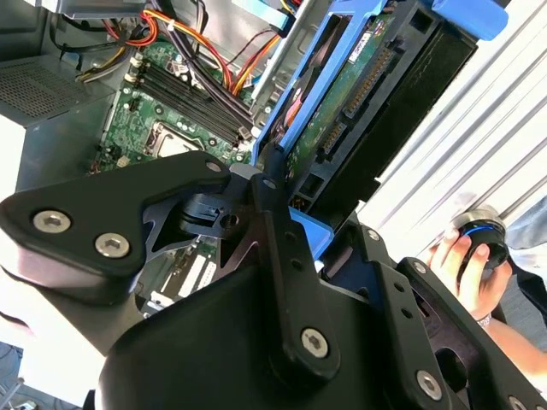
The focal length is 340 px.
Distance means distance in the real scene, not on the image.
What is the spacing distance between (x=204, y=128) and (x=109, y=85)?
13.2cm

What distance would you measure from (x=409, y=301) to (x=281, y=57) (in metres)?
0.205

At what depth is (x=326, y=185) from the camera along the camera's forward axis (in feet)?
0.411

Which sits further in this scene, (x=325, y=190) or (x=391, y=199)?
(x=391, y=199)

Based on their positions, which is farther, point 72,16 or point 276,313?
point 72,16

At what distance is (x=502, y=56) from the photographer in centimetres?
35.5

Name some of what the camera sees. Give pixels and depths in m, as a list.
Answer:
- disk (362, 102): 0.110 m

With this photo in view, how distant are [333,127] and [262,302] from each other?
0.216ft

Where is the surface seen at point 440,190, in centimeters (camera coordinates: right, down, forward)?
(21.7, -1.7, 43.5)

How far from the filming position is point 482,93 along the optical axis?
1.228 feet

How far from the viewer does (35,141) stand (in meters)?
0.311

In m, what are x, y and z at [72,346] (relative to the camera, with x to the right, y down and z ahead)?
(-0.038, 0.027, 0.064)

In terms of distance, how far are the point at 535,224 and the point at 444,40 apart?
46.6cm

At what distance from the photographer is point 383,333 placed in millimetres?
80

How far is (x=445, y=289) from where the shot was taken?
4.43 inches

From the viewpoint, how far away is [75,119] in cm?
36.1

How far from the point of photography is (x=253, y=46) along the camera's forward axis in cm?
38.0

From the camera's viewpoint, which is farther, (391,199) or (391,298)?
(391,199)
